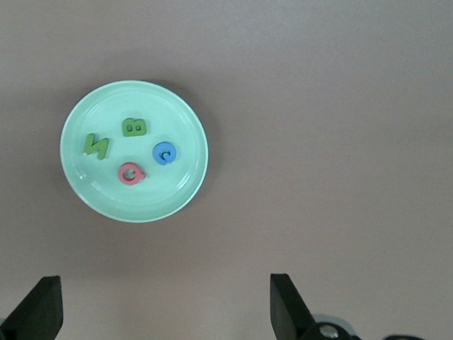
In the image from the wrist camera, what shift lines the gripper up on the green plate at (115, 128)?
=> 8.7 cm left, then 5.5 cm up
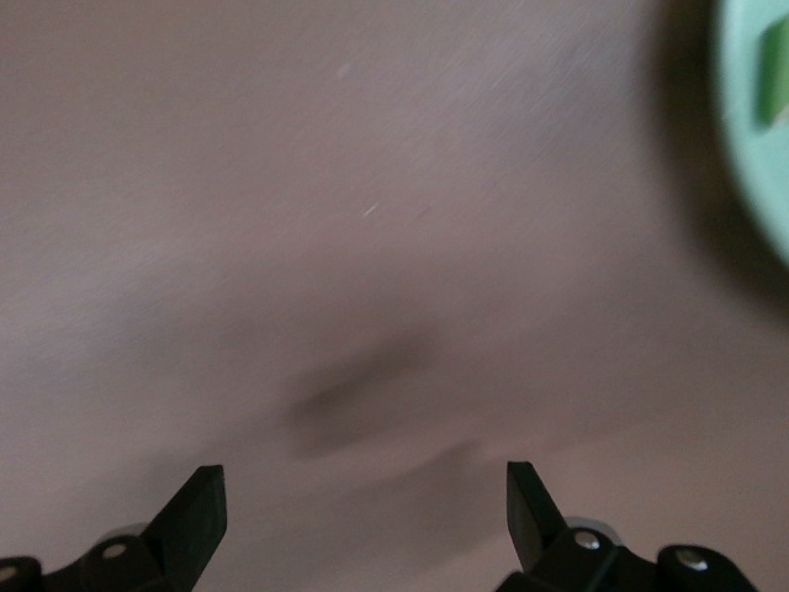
In the image from the wrist camera, what shift lines the gripper up on the green plate at (757, 147)?
=> 12.3 cm right, then 10.8 cm up
